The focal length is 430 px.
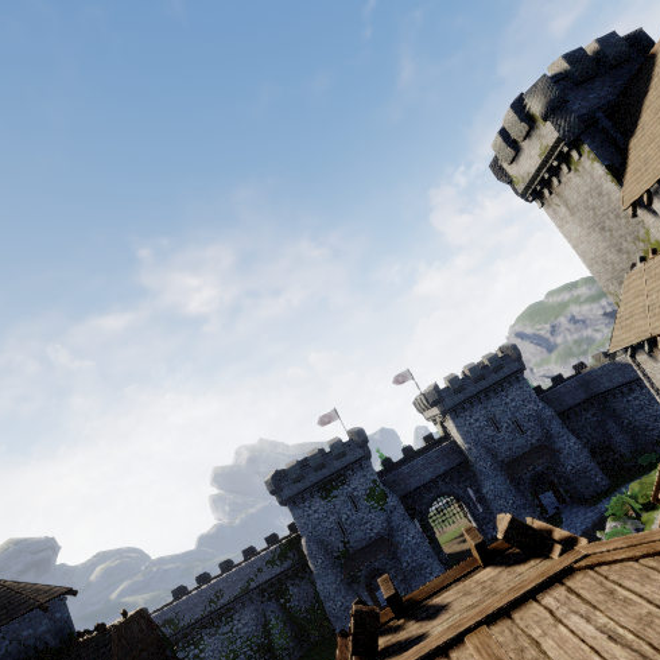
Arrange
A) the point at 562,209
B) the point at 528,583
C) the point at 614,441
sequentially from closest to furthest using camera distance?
the point at 528,583 < the point at 562,209 < the point at 614,441

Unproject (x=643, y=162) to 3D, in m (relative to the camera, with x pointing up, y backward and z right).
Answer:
(8.00, -20.21, 15.04)

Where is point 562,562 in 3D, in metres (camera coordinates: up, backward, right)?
(-2.35, -4.25, 2.36)

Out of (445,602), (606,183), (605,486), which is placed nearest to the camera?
(445,602)

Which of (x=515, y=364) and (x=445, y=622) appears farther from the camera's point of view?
(x=515, y=364)

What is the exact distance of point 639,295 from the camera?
822 inches

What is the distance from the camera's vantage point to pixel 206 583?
49952 mm

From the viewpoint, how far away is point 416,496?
158ft

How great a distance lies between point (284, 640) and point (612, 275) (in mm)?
44654

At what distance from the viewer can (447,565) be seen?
45887 millimetres

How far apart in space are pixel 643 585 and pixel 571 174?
26.2 metres

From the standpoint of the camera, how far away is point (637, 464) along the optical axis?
44361mm

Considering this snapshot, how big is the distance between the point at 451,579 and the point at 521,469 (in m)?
44.7

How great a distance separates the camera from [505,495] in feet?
143

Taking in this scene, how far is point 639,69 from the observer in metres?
21.0

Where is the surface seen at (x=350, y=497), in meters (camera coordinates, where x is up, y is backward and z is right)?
(-17.77, -45.29, 2.33)

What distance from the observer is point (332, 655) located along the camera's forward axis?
39573 millimetres

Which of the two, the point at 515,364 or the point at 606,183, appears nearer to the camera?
the point at 606,183

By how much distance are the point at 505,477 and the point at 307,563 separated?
909 inches

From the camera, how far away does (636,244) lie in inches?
882

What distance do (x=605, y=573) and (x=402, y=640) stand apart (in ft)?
7.29

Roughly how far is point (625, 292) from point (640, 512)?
18.4 m

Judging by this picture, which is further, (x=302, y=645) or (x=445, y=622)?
(x=302, y=645)
